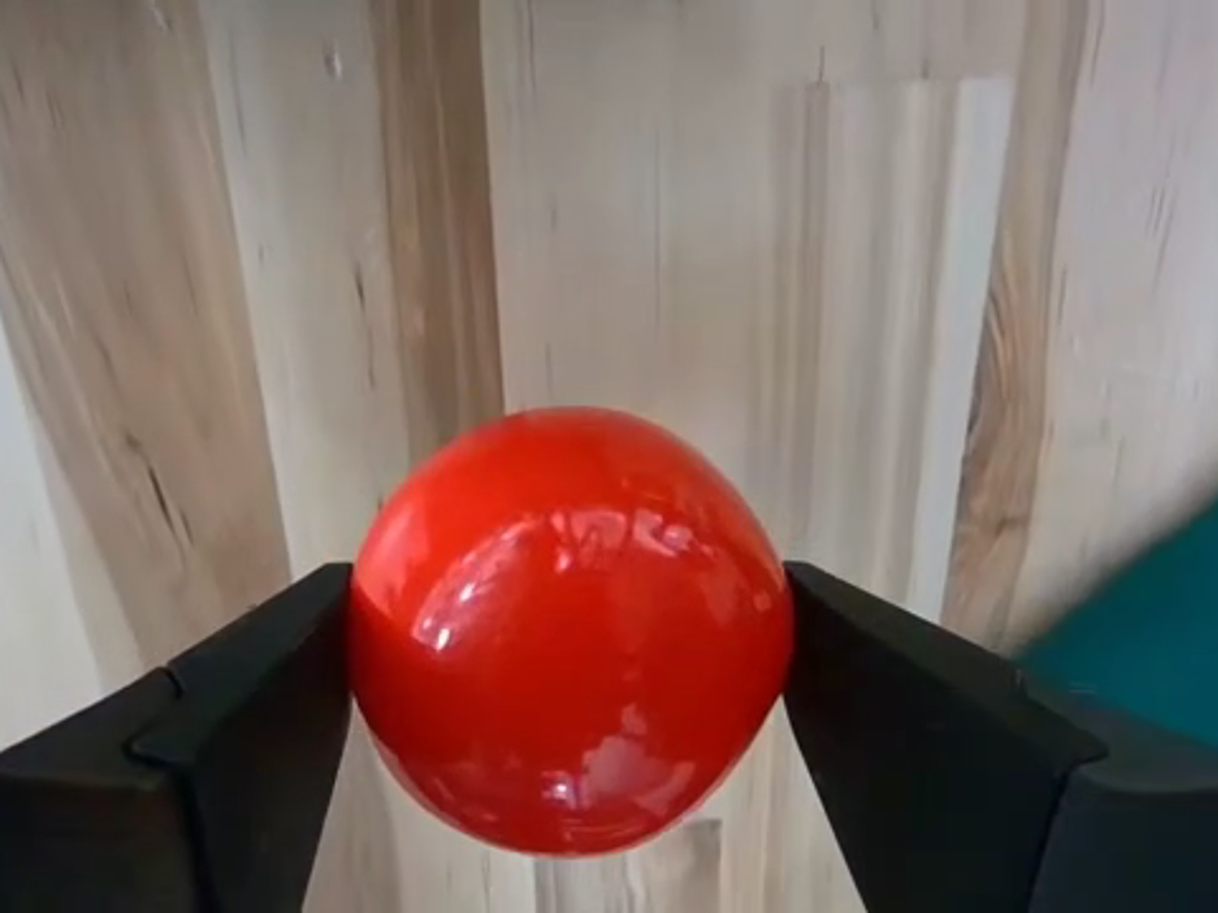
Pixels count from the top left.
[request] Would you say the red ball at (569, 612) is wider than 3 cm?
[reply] Yes
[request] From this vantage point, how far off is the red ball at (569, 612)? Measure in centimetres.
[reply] 8.8 cm
